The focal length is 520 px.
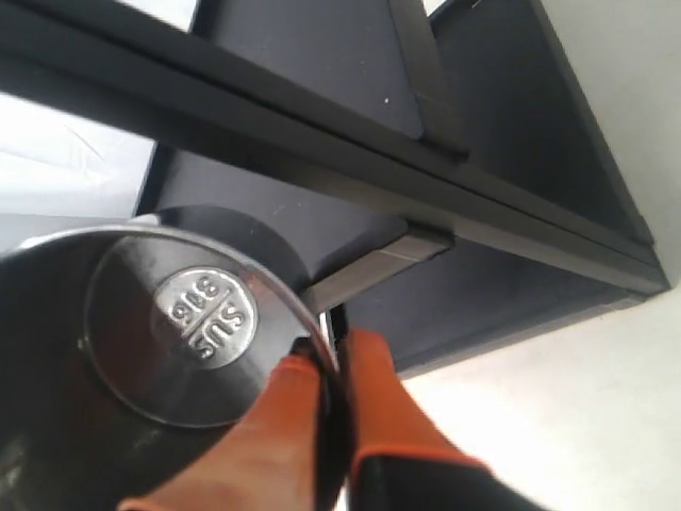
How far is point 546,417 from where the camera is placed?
28.1 cm

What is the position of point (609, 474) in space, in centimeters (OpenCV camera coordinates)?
(13.0, 11.6, 25.5)

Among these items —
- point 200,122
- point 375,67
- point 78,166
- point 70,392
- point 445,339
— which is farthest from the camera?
point 78,166

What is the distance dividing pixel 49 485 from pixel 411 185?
117 mm

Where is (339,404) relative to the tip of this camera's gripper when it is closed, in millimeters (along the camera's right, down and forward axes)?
(1, 1, -19)

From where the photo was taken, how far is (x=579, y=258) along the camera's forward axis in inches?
8.02

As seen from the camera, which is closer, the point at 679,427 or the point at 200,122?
the point at 200,122

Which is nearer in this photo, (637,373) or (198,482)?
(198,482)

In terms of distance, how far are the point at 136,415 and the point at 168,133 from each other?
3.38 inches

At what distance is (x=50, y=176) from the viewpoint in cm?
79.9

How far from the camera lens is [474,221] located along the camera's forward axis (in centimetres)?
16.0

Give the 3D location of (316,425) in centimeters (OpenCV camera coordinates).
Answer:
(-0.3, 2.9, 8.1)

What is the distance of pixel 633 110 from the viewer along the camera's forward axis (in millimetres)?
276

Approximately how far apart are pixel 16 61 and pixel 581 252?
193 mm

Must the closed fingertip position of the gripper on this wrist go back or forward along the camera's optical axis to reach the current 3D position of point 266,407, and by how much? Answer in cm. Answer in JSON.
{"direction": "back", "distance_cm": 3.7}

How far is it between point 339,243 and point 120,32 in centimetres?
8.6

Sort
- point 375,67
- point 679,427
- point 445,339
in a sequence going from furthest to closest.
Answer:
1. point 445,339
2. point 679,427
3. point 375,67

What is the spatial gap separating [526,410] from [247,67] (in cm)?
25.1

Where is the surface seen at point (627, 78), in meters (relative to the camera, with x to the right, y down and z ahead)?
(0.153, -0.083, 0.282)

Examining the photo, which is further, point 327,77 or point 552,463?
point 552,463

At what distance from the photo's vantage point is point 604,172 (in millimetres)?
266

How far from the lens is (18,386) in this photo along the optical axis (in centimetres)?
12.7

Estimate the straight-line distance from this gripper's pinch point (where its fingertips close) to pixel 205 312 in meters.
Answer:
0.05

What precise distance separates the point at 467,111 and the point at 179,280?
24.4cm

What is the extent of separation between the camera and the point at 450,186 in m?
0.16

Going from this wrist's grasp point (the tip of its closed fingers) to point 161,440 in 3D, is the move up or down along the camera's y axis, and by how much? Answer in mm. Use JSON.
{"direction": "down", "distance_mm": 25}

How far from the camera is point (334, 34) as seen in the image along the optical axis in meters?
0.18
